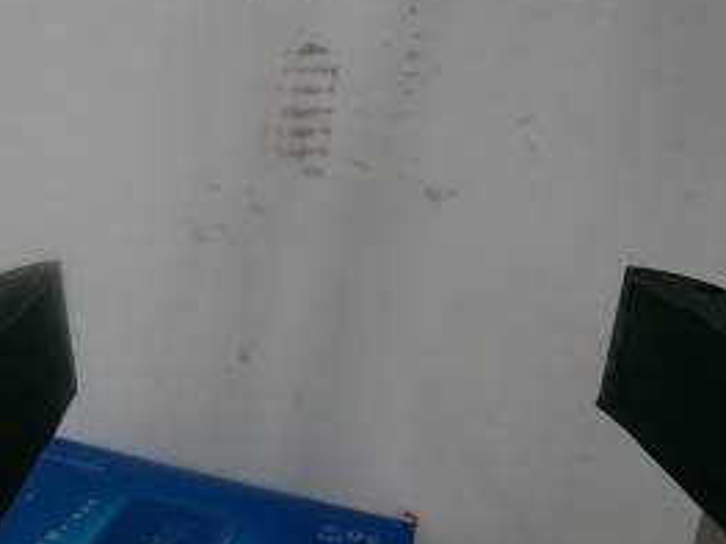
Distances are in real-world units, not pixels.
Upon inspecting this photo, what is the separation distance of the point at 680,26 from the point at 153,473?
0.37 m

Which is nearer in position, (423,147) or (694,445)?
(694,445)

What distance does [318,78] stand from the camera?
33.0cm

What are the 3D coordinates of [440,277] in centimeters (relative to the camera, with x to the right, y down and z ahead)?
(4.1, 0.3, 33.8)

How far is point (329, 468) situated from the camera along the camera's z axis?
0.36m

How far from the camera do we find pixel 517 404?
1.129 ft

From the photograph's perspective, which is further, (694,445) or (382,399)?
(382,399)

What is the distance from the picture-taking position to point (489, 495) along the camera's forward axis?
35.3 cm

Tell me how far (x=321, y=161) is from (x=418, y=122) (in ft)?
0.18

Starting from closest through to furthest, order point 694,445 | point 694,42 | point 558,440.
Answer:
point 694,445 < point 694,42 < point 558,440

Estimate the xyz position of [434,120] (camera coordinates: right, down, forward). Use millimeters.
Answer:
(37, -81, 327)

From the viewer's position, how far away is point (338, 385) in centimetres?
35.2

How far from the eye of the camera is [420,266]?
13.32 inches

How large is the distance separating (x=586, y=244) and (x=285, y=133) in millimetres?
170

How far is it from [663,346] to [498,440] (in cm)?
27.3

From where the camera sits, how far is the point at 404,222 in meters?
0.34

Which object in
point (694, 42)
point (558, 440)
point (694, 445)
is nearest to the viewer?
point (694, 445)

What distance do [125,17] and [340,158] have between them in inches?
6.04

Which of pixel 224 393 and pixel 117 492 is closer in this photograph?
pixel 117 492

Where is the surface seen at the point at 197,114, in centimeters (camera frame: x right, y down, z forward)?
(-9.7, -9.2, 33.8)

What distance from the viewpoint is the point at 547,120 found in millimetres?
323

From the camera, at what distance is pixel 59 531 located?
28.3cm

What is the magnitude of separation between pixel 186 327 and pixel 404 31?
0.687 feet
